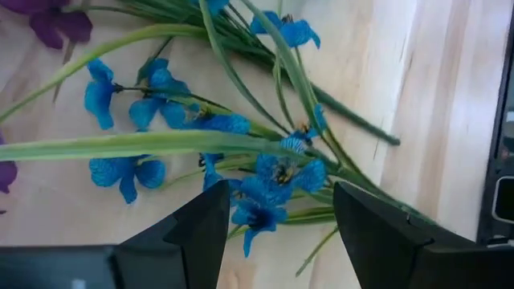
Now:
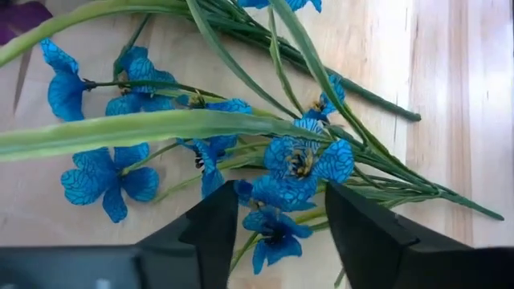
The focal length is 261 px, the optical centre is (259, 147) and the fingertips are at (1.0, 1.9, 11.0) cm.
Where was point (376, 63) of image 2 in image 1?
[367, 89]
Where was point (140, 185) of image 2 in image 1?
[150, 174]
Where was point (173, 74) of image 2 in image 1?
[186, 83]
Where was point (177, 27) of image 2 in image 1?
[195, 43]
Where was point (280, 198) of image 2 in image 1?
[261, 196]
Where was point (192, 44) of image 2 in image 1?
[206, 59]
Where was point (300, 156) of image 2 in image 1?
[284, 167]
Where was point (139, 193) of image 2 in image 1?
[148, 181]
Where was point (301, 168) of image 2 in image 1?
[282, 177]
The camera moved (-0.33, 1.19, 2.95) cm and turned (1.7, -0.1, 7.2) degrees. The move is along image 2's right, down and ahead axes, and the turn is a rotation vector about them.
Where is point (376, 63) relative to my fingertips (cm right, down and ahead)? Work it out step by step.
In image 1: (367, 89)
Lens distortion: small
Corrected for the turn = (367, 89) rotated by (-1.7, 0.1, -7.2) degrees = (359, 84)
Parallax in y = 84 - 63 = 21 px
Pixels from centre = 84 - 147 = -63 px
Depth = (focal length × move down - pixels from centre × move ahead) / parallax = (261 × 1.19 - (-63) × 2.95) / 21 = (310.59 - (-185.85)) / 21 = 496.44 / 21 = 23.6 cm
Right of the camera = (x - centre x) × depth / focal length = (376 - 259) × 23.6 / 261 = 10.6 cm
Down from the camera = (y - centre y) × depth / focal length = (63 - 147) × 23.6 / 261 = -7.6 cm
Offset = (right, down, depth) - fingertips = (10.6, -7.6, 23.6) - (1.0, 1.9, 11.0) = (9.6, -9.5, 12.6) cm
Between the fingers? no
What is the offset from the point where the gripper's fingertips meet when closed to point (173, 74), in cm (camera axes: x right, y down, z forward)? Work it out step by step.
In image 1: (186, 83)
Lens distortion: small
Corrected for the turn = (186, 83) rotated by (-1.7, 0.1, -7.2) degrees = (180, 101)
Parallax in y = 101 - 74 = 27 px
Pixels from centre = 101 - 147 = -46 px
Depth = (focal length × move down - pixels from centre × move ahead) / parallax = (261 × 1.19 - (-46) × 2.95) / 27 = (310.59 - (-135.7)) / 27 = 446.29 / 27 = 16.5 cm
Right of the camera = (x - centre x) × depth / focal length = (173 - 259) × 16.5 / 261 = -5.4 cm
Down from the camera = (y - centre y) × depth / focal length = (74 - 147) × 16.5 / 261 = -4.6 cm
Offset = (right, down, depth) - fingertips = (-5.4, -4.6, 16.5) - (1.0, 1.9, 11.0) = (-6.4, -6.5, 5.5) cm
Between the fingers? no
